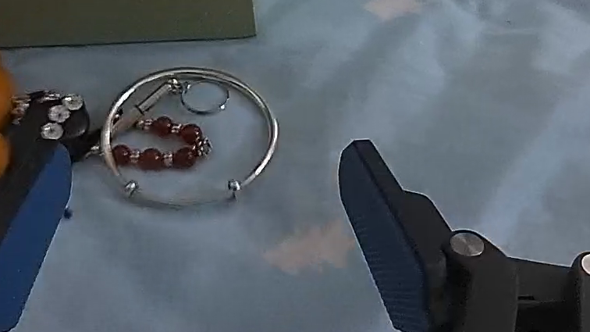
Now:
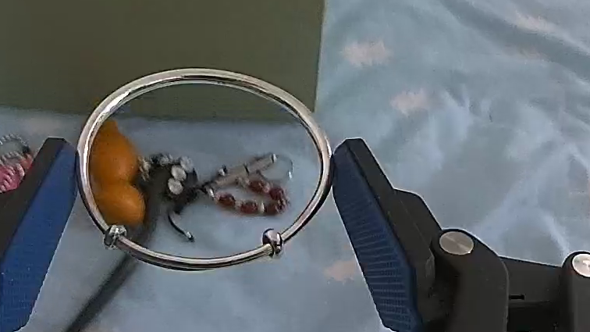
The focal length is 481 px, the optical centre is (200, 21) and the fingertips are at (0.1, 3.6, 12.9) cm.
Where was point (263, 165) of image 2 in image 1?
[164, 93]
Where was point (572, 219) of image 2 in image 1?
out of view
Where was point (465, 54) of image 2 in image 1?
out of view
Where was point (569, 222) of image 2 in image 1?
out of view
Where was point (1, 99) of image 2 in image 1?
out of view
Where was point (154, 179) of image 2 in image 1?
[28, 122]
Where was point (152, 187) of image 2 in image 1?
[24, 132]
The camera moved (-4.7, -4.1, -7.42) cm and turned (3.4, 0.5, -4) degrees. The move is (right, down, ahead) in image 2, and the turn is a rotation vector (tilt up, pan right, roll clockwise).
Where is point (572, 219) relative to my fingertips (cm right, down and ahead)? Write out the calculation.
Same point in image 1: out of view, so can't triangulate
Depth ≈ 18.8 cm
Right of the camera ≈ 20.5 cm
Down from the camera ≈ 10.9 cm
Offset = (right, down, depth) − fingertips = (20.5, 10.9, 18.8) − (0.1, 3.6, 12.9) = (20.4, 7.3, 5.9) cm
Would closing now pinch that exact spot? no
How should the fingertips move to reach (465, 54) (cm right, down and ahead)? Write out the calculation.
Same point in image 1: out of view, so can't triangulate
Depth ≈ 31.0 cm
Right of the camera ≈ 19.2 cm
Down from the camera ≈ 2.4 cm
Offset = (right, down, depth) − fingertips = (19.2, 2.4, 31.0) − (0.1, 3.6, 12.9) = (19.1, -1.2, 18.1) cm
Would closing now pinch that exact spot? no
